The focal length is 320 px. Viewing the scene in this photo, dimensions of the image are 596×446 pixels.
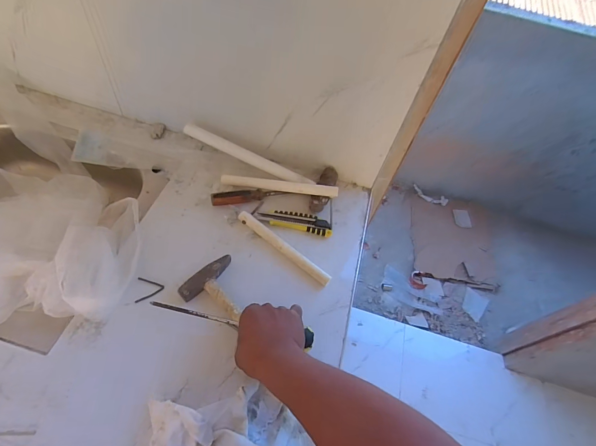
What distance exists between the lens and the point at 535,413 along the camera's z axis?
1237 mm

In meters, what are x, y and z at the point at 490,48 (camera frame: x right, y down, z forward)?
(0.911, -0.827, 1.509)

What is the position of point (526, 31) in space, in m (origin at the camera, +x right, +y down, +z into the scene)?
(0.994, -0.835, 1.393)

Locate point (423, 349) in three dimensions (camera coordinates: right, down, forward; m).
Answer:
(0.526, 0.530, 1.333)

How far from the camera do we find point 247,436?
1.335 feet

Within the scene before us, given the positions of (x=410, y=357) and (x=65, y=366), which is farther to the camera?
(x=410, y=357)

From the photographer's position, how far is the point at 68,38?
62.7cm

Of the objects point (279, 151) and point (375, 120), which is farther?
point (279, 151)

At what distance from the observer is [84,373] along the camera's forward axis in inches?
17.48

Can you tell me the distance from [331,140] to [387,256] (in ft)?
3.919

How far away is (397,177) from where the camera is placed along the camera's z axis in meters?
2.004

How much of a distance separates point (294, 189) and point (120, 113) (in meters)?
0.444

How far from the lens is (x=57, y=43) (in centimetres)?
64.1

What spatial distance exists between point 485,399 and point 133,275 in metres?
1.407

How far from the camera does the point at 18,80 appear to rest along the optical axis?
0.724m

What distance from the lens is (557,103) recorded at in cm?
146.7

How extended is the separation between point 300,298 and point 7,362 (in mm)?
423

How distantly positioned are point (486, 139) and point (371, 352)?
133.0 centimetres

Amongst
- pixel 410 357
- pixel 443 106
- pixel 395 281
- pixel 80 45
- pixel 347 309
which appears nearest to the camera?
pixel 347 309

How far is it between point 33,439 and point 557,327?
1.478m

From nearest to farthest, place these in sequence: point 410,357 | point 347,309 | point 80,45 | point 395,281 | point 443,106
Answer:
point 347,309, point 80,45, point 410,357, point 395,281, point 443,106

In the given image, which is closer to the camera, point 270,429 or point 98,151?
point 270,429

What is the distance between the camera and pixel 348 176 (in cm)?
70.4
